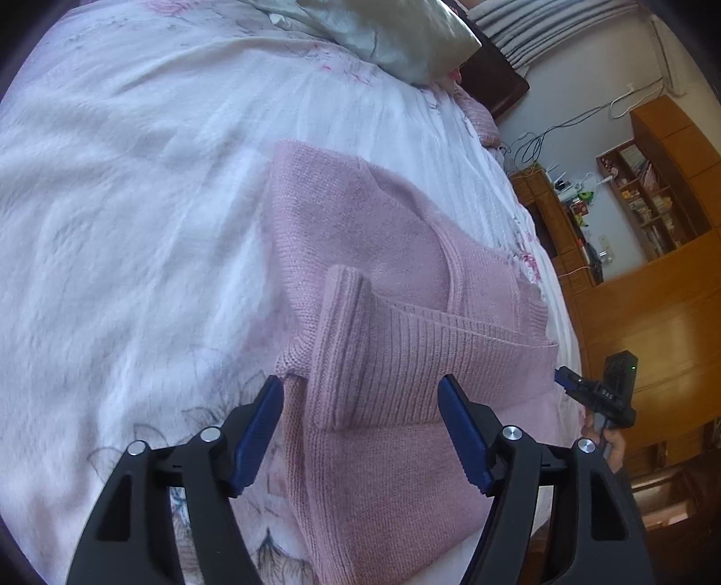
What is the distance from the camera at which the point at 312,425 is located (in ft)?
0.41

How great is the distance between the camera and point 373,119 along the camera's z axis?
298mm

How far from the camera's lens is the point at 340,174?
0.590 ft

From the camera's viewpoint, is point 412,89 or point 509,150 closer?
point 412,89

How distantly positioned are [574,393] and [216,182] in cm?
56.1

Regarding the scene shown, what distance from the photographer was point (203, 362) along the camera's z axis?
0.378 ft

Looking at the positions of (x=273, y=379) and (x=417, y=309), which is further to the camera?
(x=417, y=309)

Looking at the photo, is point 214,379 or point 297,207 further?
point 297,207

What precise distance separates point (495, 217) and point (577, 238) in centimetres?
173.1

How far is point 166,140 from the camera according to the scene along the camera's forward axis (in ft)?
0.39

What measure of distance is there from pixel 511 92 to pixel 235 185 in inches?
76.97

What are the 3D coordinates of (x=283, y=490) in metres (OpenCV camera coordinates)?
(-0.039, 0.096, 0.115)

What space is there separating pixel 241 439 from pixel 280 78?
0.33 metres

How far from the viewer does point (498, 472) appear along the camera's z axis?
61mm

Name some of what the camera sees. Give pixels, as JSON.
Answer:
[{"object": "half-folded pink sweater", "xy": [388, 288]}, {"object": "bed", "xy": [113, 225]}]

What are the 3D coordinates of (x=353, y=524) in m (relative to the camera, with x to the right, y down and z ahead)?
(-0.004, 0.119, 0.115)

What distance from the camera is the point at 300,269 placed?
14.7 centimetres

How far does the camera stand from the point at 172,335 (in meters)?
0.11
